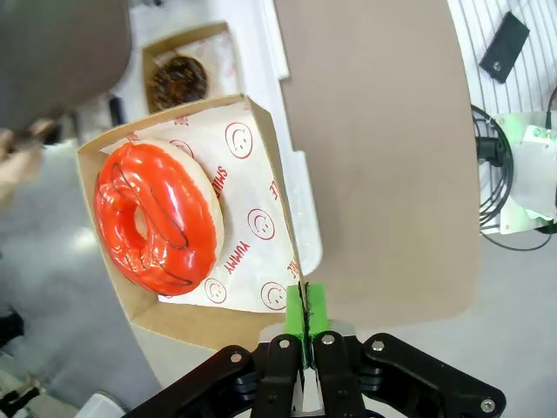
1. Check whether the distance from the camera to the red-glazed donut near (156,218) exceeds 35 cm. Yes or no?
No.
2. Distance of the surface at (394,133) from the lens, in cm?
39.8 cm.
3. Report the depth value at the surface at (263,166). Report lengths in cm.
15.0 cm.
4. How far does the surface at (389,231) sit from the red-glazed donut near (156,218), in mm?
367 mm.
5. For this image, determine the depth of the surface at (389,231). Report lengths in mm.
438 mm.
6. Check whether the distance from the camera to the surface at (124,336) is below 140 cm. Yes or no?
No.
